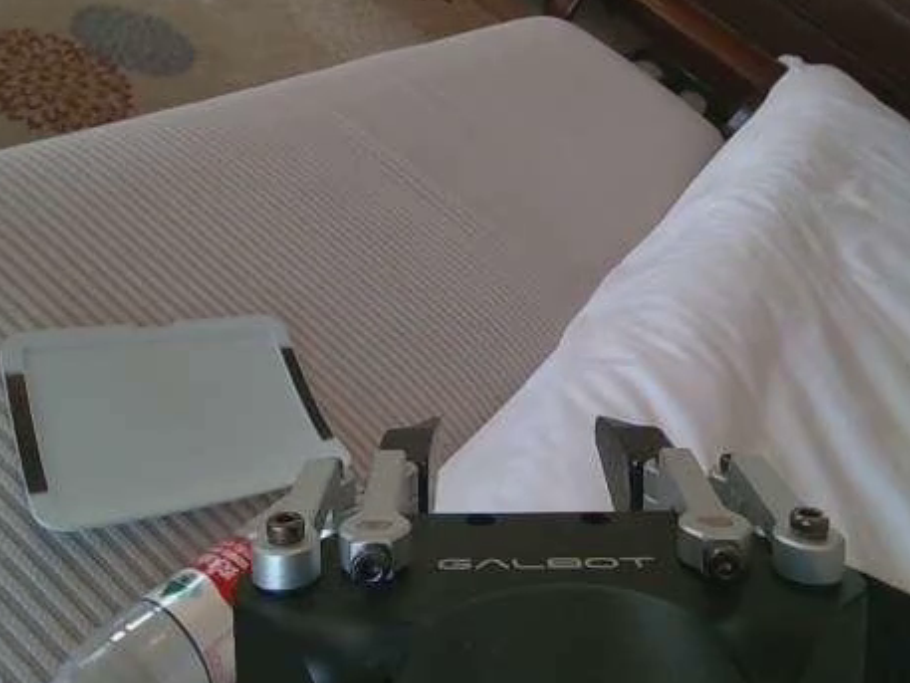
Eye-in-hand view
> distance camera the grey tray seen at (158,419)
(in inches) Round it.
Approximately 20 in.
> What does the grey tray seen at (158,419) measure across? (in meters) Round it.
Approximately 0.19 m.
